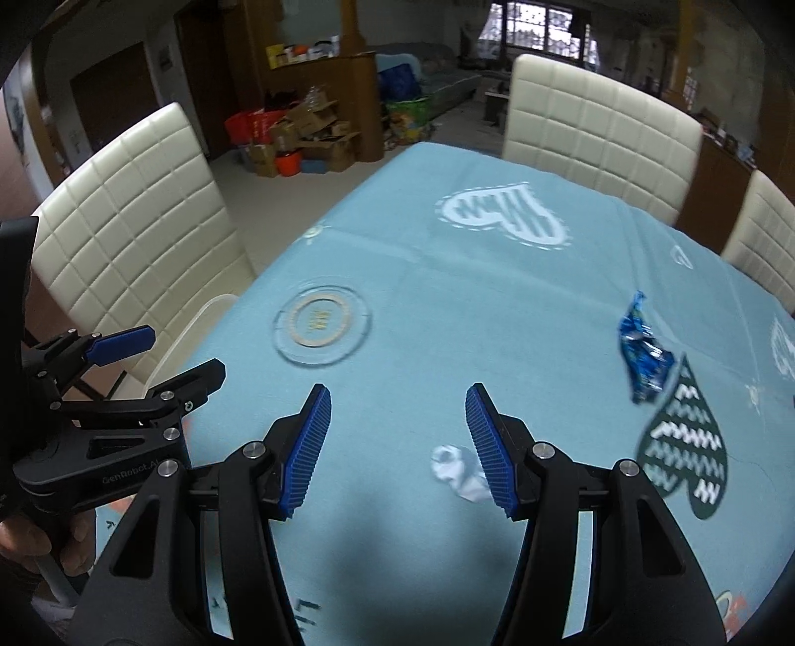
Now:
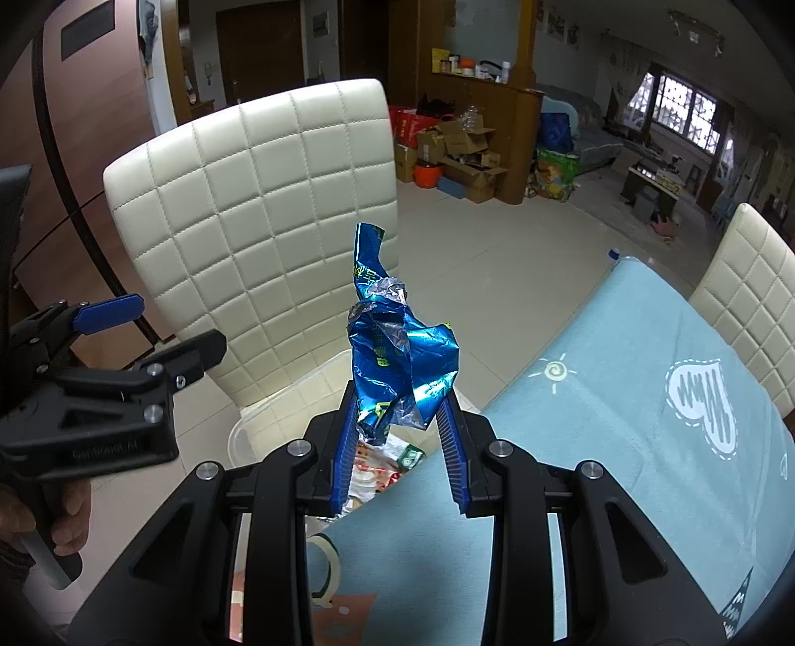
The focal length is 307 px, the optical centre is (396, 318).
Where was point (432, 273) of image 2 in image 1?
hidden
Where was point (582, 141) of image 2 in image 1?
[435, 84]
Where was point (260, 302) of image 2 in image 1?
[140, 293]
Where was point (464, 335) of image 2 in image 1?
hidden
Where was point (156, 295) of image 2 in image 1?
[69, 309]
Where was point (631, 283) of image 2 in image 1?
[409, 157]
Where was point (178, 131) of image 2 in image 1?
[56, 190]
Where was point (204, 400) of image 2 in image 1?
hidden
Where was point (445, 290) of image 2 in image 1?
hidden
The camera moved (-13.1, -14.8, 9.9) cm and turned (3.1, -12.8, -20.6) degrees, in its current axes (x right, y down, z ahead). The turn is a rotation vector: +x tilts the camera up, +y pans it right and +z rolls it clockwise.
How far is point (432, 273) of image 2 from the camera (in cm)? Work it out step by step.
In image 1: hidden, so can't triangulate
Depth: about 151.5 cm
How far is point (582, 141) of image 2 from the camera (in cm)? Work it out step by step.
In image 1: (435, 84)
Lens distortion: too large to triangulate
Depth: about 246.7 cm
